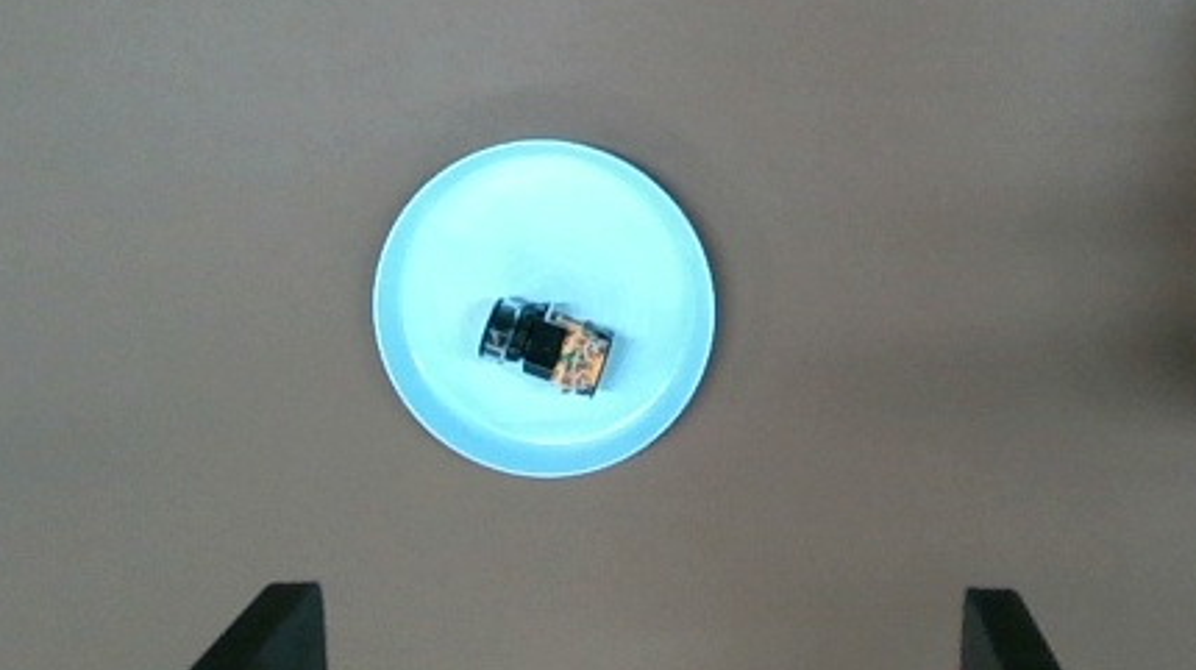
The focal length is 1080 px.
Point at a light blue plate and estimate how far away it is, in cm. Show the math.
Pixel: (546, 221)
Edge pixels: (374, 308), (713, 308)
Size in the image = 713 - 374 = 339 px
Physical size ≈ 18.5 cm
Distance = focal length × physical size / size in the image = 1080 × 18.5 / 339 = 58.9 cm
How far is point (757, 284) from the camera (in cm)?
60.1
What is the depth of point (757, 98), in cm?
58.8
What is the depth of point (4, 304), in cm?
60.8
